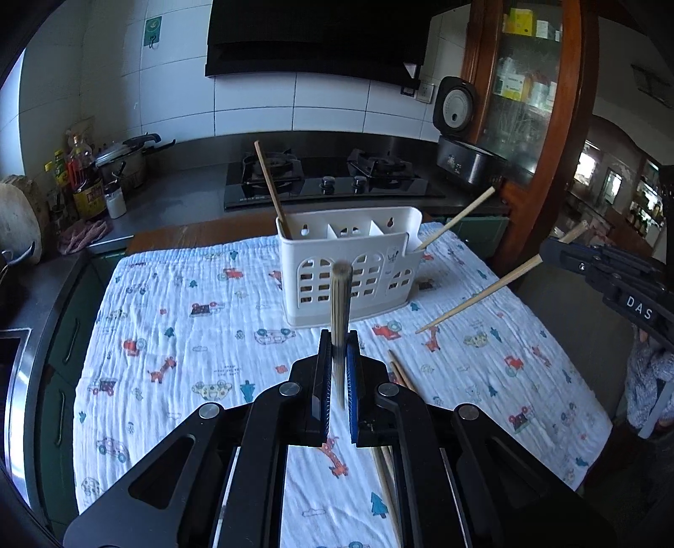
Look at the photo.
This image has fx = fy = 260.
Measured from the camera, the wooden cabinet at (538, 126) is 75 cm away.
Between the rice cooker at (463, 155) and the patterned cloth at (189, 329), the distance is 107 cm.
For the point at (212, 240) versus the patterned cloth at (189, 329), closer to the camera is the patterned cloth at (189, 329).
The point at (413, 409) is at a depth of 7 cm.
